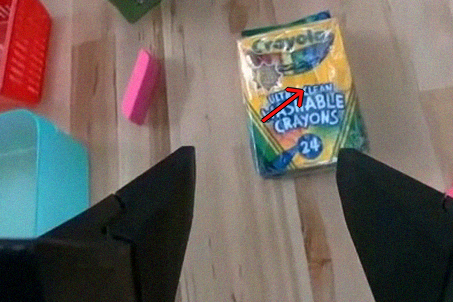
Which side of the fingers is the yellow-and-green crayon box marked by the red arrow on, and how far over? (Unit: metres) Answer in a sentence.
In the left-right direction, the yellow-and-green crayon box marked by the red arrow is displaced from the claw by 0.035 m right.
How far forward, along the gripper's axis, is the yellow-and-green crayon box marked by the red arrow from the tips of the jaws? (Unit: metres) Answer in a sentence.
To be level with the yellow-and-green crayon box marked by the red arrow, the gripper must still advance 0.136 m.
